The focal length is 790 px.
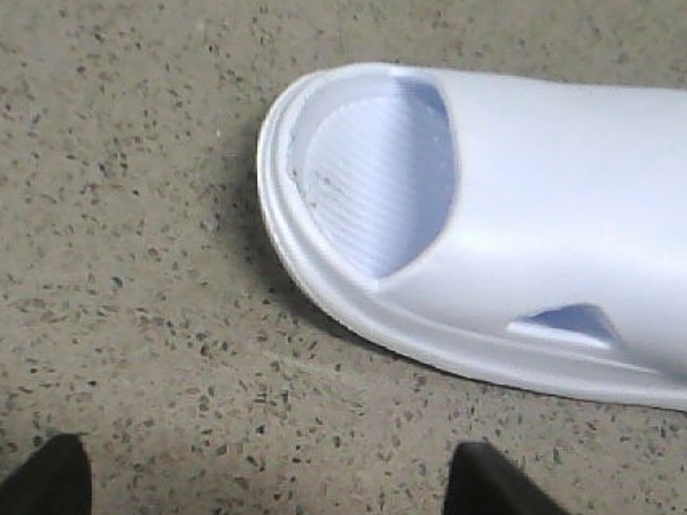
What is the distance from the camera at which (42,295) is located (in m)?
0.190

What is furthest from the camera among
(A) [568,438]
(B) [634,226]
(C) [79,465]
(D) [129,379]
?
(A) [568,438]

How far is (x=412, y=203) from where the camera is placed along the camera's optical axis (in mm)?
219

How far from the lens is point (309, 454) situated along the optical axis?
20.1 cm

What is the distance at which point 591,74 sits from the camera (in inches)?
12.99

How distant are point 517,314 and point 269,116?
83 mm

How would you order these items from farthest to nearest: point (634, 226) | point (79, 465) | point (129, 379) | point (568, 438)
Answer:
point (568, 438) → point (634, 226) → point (129, 379) → point (79, 465)

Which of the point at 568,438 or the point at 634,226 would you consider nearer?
the point at 634,226

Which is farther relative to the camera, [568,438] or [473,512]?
[568,438]

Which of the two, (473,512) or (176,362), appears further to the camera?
(176,362)

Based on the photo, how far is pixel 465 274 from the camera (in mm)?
201

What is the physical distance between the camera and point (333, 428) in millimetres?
208

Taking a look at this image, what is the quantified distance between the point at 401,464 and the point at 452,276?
0.053 meters

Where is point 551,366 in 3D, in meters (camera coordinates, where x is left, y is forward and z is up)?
(-0.057, 0.227, -0.030)

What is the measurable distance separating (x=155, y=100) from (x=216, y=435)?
10.2 cm

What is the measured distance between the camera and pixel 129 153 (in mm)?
220

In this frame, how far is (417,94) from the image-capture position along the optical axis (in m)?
0.242

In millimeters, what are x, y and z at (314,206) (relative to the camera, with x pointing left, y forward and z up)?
(8, 205, 13)

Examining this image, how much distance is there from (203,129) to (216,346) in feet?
0.228

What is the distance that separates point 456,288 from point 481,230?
0.016m

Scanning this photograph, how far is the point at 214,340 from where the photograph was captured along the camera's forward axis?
0.204m

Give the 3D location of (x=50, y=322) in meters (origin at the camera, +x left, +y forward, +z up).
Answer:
(0.071, 0.188, -0.016)

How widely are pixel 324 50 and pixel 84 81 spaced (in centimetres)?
8.5
